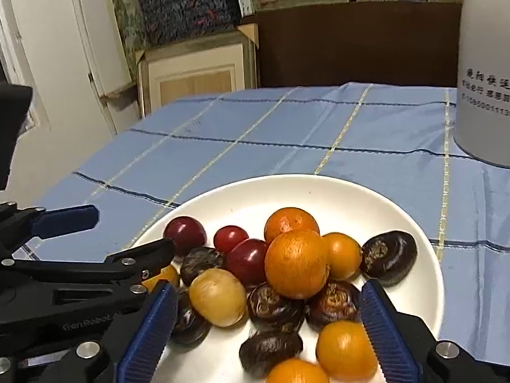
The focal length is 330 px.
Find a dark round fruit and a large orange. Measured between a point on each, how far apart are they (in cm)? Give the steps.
Dark round fruit: at (228, 237), depth ≈ 27.7 cm
Large orange: at (295, 259), depth ≈ 19.8 cm
Difference across the image ≈ 5.2 cm
Depth difference = 27.7 - 19.8 = 7.9 cm
Straight-line distance = √(difference across the image² + depth difference²) = √(5.2² + 7.9²) = 9.5 cm
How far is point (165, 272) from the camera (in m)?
0.244
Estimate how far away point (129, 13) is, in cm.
134.6
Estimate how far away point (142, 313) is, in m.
0.092
